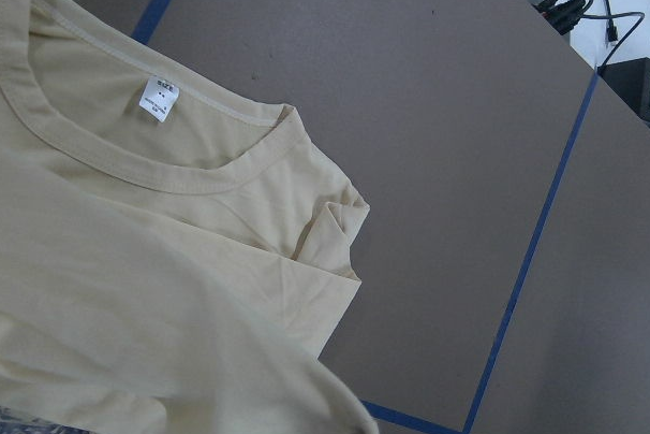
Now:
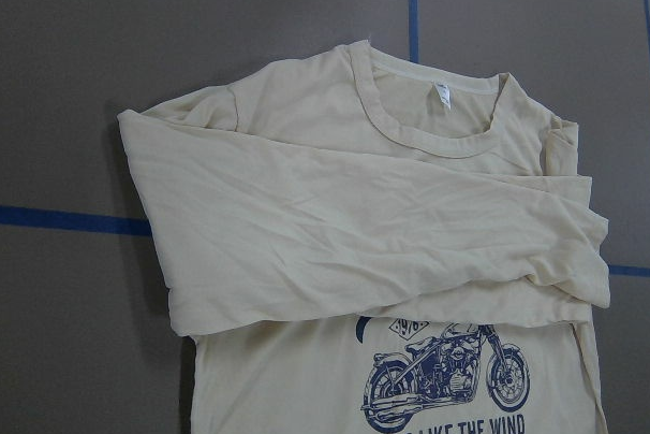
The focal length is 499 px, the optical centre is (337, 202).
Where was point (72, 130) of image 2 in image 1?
out of view
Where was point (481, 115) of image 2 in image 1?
[223, 146]
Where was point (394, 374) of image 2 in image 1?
out of view
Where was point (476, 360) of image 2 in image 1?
out of view
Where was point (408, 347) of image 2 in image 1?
out of view
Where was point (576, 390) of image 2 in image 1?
out of view
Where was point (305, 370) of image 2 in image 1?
out of view
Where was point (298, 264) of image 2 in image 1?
out of view
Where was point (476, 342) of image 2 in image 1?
out of view
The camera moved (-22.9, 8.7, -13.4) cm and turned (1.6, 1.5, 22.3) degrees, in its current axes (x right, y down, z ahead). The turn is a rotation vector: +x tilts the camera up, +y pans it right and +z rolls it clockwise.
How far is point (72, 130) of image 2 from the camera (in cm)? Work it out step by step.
Match in image 1: out of view, so can't triangulate
Estimated depth ≈ 29.3 cm
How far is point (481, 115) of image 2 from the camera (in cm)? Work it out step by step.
Match in image 1: (223, 146)
Lens distortion: small
With the camera's turn undone = (223, 146) rotated by (-1.6, -1.5, -22.3) degrees = (200, 210)
Disparity in x = 200 - 481 = -281 px
Pixels from centre = 200 - 337 = -137 px
Depth = (focal length · move right - pixels from centre · move ahead) / disparity = (499 · (-22.9) - (-137) · (-13.4)) / (-281) = (-11427.1 - 1835.8) / (-281) = -13262.9 / (-281) = 47.2 cm
